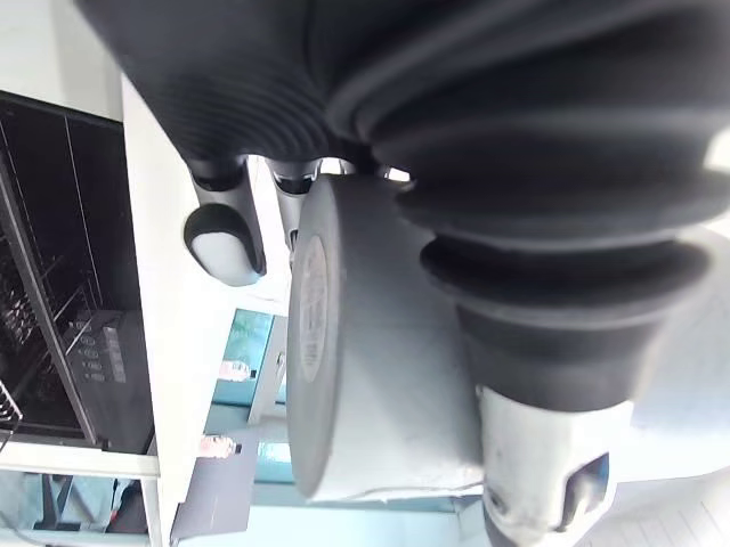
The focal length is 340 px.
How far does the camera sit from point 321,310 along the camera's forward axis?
0.277 ft

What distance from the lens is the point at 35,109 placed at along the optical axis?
0.257 m

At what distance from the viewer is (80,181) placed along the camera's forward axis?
0.971ft

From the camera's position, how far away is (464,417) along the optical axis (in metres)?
0.076

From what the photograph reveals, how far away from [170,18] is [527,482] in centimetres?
10.4

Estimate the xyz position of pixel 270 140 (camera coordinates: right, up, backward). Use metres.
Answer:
(-0.026, 0.035, -0.085)

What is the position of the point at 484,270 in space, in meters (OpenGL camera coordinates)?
(0.019, 0.002, -0.058)

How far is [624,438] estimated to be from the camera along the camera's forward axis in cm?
8.6

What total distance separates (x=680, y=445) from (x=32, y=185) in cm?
45.5

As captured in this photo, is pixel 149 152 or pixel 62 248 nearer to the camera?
pixel 149 152

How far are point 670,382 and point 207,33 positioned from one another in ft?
0.418

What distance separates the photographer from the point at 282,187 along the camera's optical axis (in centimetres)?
13.5

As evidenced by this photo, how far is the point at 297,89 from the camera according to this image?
0.068 metres

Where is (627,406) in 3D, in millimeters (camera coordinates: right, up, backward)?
(46, -23, -62)

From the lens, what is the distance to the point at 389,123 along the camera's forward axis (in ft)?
0.187

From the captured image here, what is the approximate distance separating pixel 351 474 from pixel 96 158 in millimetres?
337

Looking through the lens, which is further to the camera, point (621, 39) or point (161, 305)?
point (161, 305)

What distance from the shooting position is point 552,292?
0.171 ft

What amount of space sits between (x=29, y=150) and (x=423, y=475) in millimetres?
386

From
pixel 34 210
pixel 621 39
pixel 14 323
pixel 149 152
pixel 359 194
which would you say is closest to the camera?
pixel 621 39

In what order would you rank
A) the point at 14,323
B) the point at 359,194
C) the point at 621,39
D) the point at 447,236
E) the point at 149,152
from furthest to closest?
1. the point at 14,323
2. the point at 149,152
3. the point at 359,194
4. the point at 447,236
5. the point at 621,39

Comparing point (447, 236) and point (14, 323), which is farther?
point (14, 323)

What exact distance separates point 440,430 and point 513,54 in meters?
0.068
